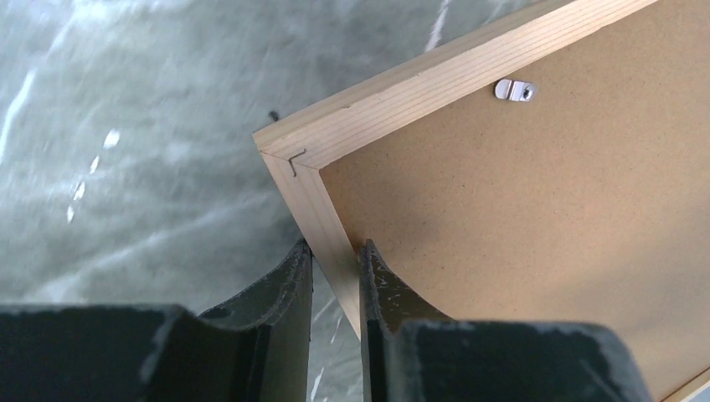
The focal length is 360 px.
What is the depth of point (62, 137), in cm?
10.8
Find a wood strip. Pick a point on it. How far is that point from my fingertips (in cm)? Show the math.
Where the fingertips would meet: at (339, 245), depth ≈ 14.9 cm
Wood strip: at (348, 121), depth ≈ 12.3 cm
Ahead = object depth - fingertip depth = 12.3 - 14.9 = -2.6 cm
Right of the fingertips ≈ 0.4 cm
Down from the fingertips ≈ -4.5 cm
Total distance = √(ahead² + right² + down²) = √((-2.6)² + 0.4² + (-4.5)²) = 5.2 cm
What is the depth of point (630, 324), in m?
0.265
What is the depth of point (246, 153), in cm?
13.0
